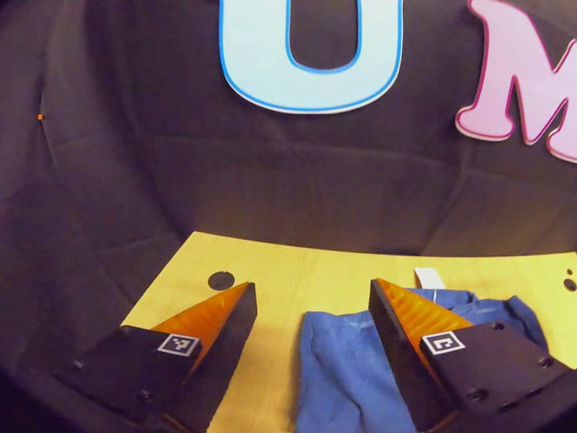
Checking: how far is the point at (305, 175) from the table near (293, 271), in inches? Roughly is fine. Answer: 9 inches
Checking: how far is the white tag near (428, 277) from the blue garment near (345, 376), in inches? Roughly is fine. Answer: 12 inches
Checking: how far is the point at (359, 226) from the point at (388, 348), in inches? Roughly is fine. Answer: 17 inches
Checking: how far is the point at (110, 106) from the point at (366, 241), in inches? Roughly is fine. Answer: 27 inches
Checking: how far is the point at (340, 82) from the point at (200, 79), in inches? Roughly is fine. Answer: 10 inches
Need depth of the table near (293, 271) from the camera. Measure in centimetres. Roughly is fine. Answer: 51 centimetres
